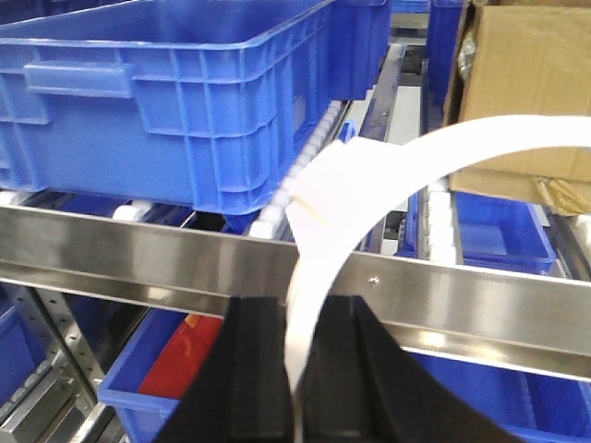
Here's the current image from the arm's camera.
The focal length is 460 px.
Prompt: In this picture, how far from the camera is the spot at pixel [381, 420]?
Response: Somewhere near 7.3 cm.

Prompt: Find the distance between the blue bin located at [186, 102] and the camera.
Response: About 41.2 cm.

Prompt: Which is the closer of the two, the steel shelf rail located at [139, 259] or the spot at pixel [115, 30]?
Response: The steel shelf rail located at [139, 259] is closest.

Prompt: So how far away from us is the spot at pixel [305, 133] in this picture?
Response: 62.6 cm from the camera.

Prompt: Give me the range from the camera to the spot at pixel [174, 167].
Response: I'd say 45.6 cm.

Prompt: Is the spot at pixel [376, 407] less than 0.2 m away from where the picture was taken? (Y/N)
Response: Y

